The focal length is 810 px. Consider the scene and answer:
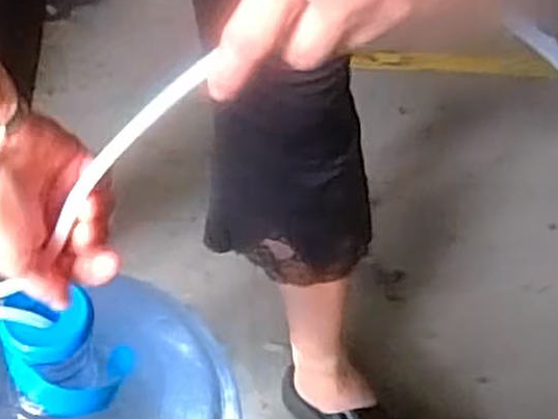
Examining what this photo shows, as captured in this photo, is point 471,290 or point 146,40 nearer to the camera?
point 471,290

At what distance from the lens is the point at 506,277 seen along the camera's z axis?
1.166m

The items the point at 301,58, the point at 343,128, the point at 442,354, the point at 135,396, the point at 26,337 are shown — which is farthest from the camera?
the point at 442,354

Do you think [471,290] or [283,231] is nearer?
[283,231]

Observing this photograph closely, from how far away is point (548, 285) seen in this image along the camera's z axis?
3.805ft

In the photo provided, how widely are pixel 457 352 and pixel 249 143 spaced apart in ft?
1.615

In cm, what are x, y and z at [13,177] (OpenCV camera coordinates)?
(-13.6, -1.6, 40.6)

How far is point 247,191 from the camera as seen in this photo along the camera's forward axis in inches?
30.27

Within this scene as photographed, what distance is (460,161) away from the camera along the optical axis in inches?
50.62

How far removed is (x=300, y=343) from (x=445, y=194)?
1.518 ft

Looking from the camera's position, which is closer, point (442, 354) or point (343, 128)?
point (343, 128)

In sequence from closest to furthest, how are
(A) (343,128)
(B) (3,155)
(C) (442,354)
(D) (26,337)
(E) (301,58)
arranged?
(E) (301,58) → (B) (3,155) → (D) (26,337) → (A) (343,128) → (C) (442,354)

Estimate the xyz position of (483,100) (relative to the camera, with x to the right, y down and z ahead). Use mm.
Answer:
(327, -175, 1309)

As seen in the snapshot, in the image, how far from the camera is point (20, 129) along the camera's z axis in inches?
16.02

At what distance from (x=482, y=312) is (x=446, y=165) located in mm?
265

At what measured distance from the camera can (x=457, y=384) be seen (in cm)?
107.0

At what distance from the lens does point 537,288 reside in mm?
1161

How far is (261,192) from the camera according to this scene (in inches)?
30.09

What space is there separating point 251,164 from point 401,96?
63.8 centimetres

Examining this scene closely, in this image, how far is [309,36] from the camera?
327 mm

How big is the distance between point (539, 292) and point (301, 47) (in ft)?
2.999

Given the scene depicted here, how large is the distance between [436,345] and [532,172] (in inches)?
12.93

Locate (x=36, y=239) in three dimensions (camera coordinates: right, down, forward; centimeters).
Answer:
(-12.9, 1.6, 42.6)
